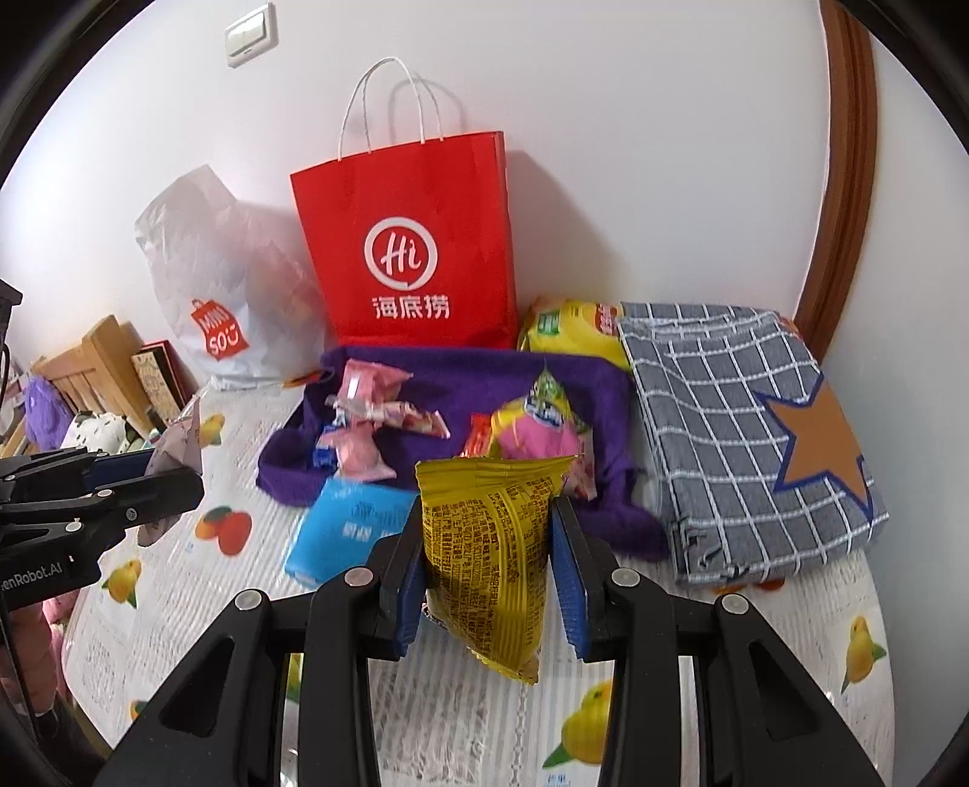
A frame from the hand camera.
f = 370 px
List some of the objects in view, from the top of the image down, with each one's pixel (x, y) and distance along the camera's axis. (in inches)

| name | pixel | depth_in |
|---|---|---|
| red paper bag | [410, 244] | 13.9 |
| white plastic bag | [244, 312] | 14.7 |
| yellow plastic package | [574, 327] | 17.0 |
| red paper bag | [224, 338] | 15.9 |
| purple cloth basket | [459, 384] | 16.8 |
| colorful candy bag | [543, 424] | 10.2 |
| blue packet | [323, 456] | 13.4 |
| folded gray plaid cloth | [762, 473] | 11.0 |
| yellow plastic package | [484, 520] | 3.8 |
| blue packet | [338, 533] | 9.1 |

